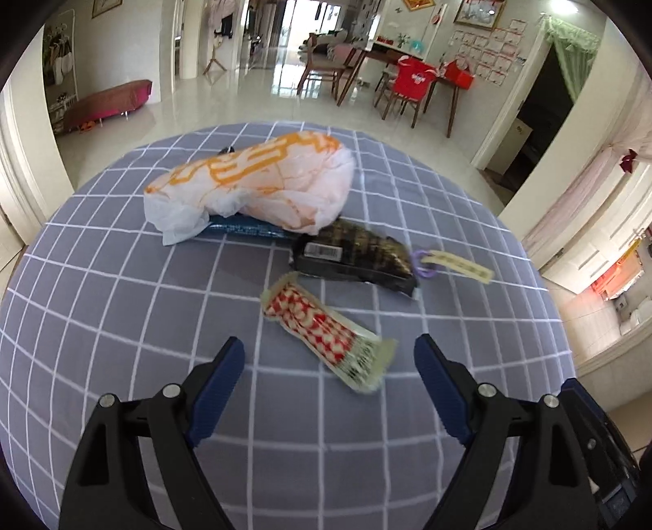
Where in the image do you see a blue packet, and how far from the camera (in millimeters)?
(245, 231), 143 millimeters

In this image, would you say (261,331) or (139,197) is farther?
(139,197)

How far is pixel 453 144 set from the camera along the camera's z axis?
242.3 cm

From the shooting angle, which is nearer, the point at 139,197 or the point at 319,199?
the point at 319,199

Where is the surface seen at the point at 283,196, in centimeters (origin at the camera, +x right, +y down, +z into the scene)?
(-2.2, -3.7, 11.7)

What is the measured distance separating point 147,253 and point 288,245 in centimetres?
9.3

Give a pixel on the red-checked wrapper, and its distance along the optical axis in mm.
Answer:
(326, 330), 124 mm

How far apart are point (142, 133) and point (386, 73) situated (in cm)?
305.1

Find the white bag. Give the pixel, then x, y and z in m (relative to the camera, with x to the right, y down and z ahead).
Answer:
[253,184], at (-0.037, -0.044, 0.115)

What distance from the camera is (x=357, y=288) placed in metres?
0.149

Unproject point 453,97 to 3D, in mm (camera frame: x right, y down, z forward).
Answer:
(1452, -2051, 2137)

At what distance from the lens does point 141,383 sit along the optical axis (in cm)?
8.8

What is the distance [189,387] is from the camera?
0.069m

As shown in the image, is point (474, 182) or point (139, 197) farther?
point (474, 182)

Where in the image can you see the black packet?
(355, 257)

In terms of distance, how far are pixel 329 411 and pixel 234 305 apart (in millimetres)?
71

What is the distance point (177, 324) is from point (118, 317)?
40 millimetres

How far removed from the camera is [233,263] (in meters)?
0.139

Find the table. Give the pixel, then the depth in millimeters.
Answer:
[122,285], 112 millimeters

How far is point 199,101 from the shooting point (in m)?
1.886

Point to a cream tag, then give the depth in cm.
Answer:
(457, 267), 16.7 cm

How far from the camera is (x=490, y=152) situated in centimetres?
202.3

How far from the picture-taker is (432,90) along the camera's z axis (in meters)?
2.565
